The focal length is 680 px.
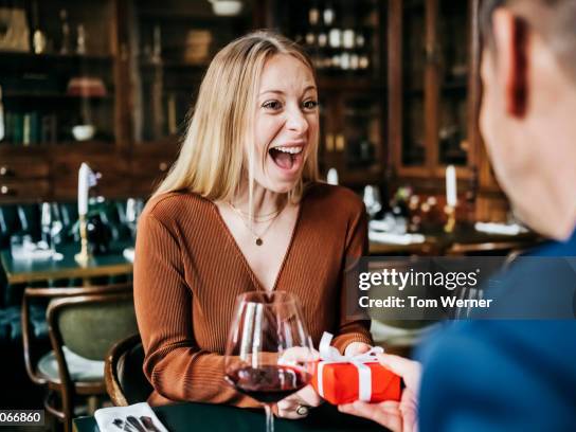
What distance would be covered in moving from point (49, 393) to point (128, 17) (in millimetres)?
2804

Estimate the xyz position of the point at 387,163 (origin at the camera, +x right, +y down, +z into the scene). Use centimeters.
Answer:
(76, -40, 523)

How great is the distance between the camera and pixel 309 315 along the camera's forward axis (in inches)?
55.9

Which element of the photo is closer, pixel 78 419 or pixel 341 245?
pixel 78 419

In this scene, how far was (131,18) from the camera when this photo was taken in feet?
14.9

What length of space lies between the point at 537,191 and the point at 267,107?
1.04 metres

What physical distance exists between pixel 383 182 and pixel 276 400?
4441mm

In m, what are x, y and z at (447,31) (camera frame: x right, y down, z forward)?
(1.07, -1.24, 4.59)

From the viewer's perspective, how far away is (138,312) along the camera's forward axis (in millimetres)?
1314

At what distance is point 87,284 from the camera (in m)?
3.09

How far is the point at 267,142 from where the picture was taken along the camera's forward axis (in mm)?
1435

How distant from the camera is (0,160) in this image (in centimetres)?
416

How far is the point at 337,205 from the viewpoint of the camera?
155cm

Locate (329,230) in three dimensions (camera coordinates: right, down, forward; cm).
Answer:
(9, 3, 151)

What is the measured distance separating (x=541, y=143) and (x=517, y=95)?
31 millimetres

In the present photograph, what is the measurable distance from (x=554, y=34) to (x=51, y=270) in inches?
95.8

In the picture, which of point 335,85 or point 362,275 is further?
point 335,85

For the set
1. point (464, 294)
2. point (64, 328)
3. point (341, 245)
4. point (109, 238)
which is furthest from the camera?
point (109, 238)

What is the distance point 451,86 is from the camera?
14.9ft

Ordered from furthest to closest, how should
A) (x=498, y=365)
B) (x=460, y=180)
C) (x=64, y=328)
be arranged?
(x=460, y=180), (x=64, y=328), (x=498, y=365)

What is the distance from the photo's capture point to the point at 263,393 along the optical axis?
2.72ft

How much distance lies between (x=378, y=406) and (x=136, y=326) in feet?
4.07

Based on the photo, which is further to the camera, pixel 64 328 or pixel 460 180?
pixel 460 180
